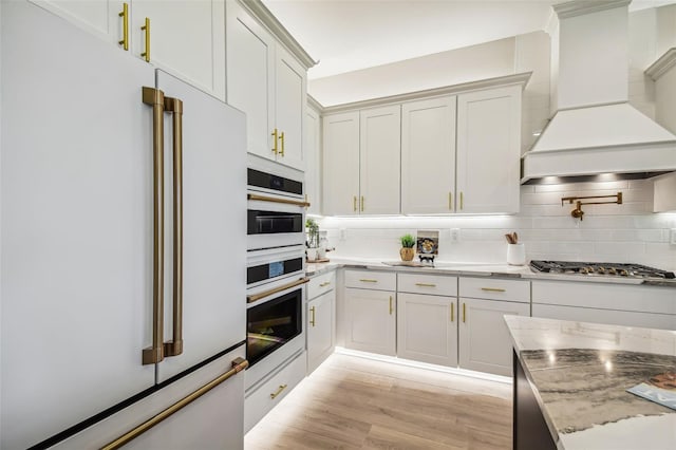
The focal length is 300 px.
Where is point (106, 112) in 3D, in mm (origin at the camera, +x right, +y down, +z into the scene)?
(-587, -285, 763)

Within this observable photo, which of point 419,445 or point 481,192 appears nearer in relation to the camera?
point 419,445

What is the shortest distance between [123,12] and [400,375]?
2843 mm

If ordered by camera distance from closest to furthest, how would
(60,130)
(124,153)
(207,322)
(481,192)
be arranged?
1. (60,130)
2. (124,153)
3. (207,322)
4. (481,192)

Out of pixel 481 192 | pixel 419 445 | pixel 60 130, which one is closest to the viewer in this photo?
pixel 60 130

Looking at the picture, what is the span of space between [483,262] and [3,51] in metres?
3.23

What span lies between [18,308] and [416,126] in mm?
2890

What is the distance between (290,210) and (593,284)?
2.20 m

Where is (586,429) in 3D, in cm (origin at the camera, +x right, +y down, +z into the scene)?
(47, 39, 57)

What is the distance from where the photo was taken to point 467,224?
119 inches

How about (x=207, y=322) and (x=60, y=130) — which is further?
(x=207, y=322)

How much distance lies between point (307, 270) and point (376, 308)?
83cm

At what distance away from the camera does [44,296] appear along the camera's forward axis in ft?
2.11

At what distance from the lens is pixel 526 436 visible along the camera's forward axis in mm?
1056

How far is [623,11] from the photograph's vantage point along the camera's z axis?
88.4 inches

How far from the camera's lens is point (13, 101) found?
0.60m

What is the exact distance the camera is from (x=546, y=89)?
108 inches

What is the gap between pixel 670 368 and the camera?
81cm

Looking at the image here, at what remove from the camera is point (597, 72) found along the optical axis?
7.61 feet

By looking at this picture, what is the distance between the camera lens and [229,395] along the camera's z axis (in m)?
1.18

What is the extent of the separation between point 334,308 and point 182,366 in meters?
1.94

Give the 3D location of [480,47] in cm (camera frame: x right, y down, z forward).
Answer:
(138, -173, 293)

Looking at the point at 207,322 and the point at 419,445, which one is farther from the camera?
the point at 419,445
